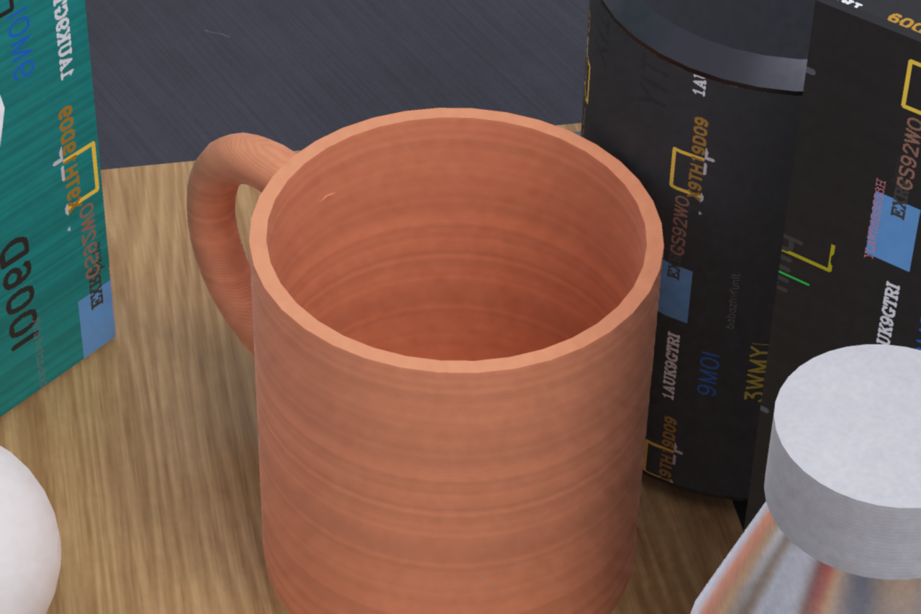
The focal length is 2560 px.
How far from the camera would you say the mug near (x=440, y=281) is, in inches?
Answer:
20.0
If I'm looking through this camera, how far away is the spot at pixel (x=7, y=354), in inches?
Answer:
20.6
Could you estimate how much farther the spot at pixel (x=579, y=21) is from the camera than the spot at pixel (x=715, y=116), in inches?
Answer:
7.5
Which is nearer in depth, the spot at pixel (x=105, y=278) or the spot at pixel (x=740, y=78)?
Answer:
spot at pixel (x=740, y=78)
